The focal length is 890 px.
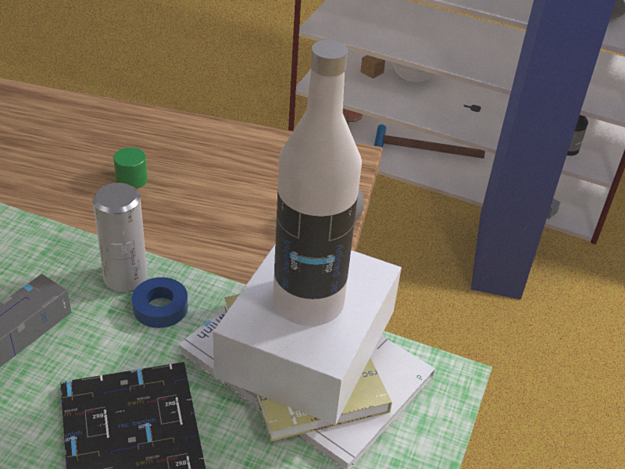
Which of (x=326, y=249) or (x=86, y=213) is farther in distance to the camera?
(x=86, y=213)

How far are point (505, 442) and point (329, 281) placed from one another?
3.751ft

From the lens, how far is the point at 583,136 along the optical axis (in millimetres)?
2283

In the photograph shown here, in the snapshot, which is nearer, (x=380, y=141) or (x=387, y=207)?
(x=387, y=207)

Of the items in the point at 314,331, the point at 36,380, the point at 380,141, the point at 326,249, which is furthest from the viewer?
the point at 380,141

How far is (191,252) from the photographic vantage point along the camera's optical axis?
1.14 meters

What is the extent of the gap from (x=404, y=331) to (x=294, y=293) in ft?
4.06

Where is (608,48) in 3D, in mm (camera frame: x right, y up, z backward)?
(677, 425, -2020)

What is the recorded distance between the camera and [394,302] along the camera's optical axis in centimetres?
101.3

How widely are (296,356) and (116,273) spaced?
0.937 ft

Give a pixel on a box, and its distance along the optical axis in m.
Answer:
(303,352), 0.882 m

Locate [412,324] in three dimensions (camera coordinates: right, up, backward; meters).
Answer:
(0.237, -0.214, -2.103)

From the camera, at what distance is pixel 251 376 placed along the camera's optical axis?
917mm

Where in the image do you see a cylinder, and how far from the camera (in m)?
(130,166), 1.192 m

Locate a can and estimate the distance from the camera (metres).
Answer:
[120, 236], 1.008 metres

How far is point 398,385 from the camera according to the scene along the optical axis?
97.6 centimetres

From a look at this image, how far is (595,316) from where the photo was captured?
2158 mm

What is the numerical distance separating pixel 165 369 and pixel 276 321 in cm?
15.5

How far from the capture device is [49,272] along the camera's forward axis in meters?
1.09

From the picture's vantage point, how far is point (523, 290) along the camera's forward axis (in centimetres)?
216.0
